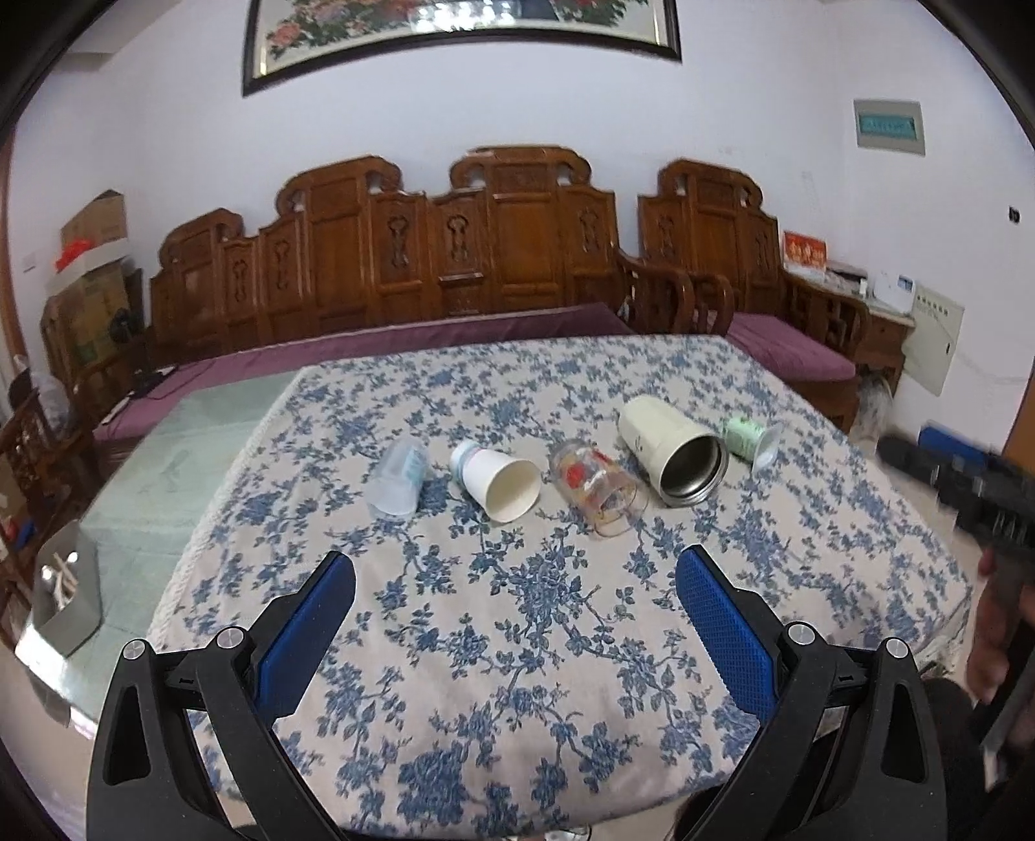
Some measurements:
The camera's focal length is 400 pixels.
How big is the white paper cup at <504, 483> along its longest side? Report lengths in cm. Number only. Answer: 9.7
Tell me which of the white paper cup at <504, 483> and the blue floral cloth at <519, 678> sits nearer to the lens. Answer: blue floral cloth
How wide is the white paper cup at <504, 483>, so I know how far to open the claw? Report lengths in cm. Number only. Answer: 5.7
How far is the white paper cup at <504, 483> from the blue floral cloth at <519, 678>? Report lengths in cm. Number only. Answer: 19.0
